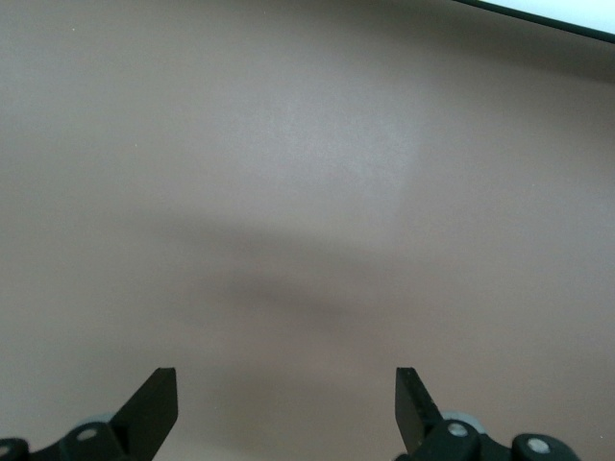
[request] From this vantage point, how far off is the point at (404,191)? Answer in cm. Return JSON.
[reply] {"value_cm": 53.3}
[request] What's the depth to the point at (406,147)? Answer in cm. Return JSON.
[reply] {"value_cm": 52.5}
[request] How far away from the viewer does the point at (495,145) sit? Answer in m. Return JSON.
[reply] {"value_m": 0.526}
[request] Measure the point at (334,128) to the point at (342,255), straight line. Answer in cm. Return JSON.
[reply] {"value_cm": 18.2}
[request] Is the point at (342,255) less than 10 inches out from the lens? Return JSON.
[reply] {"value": false}
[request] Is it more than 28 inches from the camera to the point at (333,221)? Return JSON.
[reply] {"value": false}
